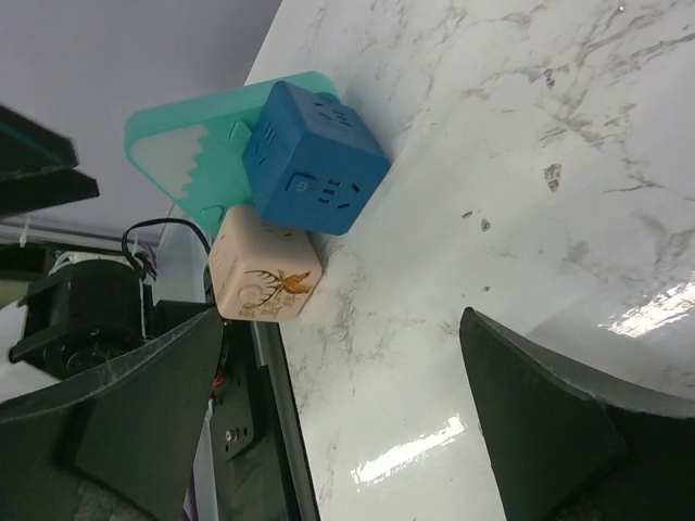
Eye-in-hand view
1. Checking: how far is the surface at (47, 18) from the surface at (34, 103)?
Around 10.5 cm.
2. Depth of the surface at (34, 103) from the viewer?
Around 48.0 cm.
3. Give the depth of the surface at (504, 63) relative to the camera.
Around 18.6 cm.
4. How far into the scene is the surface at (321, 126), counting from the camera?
Around 22.1 cm.
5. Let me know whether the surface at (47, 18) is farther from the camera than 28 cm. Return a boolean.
True
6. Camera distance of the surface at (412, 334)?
Around 21.0 cm.
